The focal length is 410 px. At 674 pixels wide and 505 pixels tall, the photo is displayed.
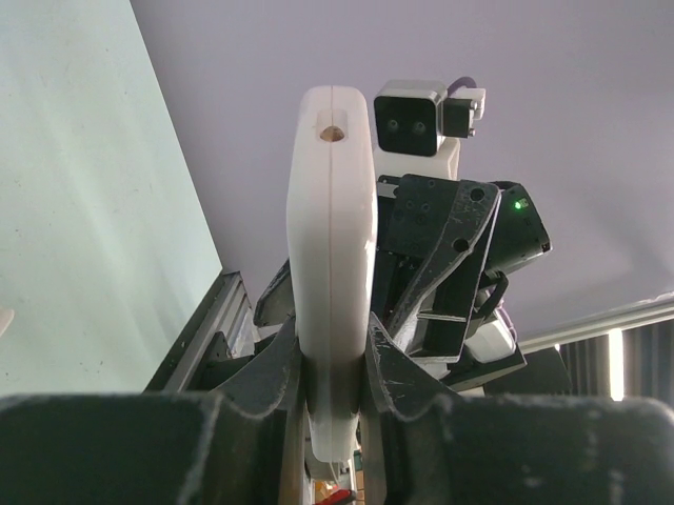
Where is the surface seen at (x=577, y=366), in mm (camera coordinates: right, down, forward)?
(1782, 834, 3066)

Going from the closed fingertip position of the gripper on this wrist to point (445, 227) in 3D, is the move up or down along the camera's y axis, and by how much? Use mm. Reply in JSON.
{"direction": "up", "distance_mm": 33}

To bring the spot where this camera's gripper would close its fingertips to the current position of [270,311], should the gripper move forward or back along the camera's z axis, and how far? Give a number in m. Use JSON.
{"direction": "forward", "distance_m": 0.060}

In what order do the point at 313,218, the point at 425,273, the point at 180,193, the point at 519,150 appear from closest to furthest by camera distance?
the point at 313,218, the point at 425,273, the point at 180,193, the point at 519,150

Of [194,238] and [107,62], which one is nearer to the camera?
[107,62]

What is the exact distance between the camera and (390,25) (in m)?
0.675

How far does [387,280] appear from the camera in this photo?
248 millimetres

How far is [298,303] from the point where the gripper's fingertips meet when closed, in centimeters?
6.1

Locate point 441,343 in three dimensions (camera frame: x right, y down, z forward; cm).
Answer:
(5.7, 4.9, 23.0)

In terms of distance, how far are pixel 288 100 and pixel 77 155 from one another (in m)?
0.404

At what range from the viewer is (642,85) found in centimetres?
71.7

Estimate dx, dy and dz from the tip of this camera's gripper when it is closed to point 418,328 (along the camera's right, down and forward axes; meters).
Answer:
(0.044, 0.022, 0.074)

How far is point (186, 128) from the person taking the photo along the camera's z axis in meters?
0.715

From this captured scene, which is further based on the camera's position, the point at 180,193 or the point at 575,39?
the point at 575,39

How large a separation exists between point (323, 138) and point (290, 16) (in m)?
0.692

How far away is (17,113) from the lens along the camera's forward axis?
0.315m

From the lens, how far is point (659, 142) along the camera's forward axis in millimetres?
752

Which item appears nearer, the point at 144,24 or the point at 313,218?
the point at 313,218

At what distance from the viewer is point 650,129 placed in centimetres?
74.4

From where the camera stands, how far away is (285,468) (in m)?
0.073

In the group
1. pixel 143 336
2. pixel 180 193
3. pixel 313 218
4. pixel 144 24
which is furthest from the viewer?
pixel 144 24

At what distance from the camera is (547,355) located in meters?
1.008

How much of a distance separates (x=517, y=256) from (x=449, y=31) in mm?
532

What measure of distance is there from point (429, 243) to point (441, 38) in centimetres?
58.1

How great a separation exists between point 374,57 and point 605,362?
325.1 cm

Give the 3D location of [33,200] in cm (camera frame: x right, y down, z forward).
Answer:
(-23.4, -4.2, 30.9)

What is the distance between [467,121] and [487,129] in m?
0.535
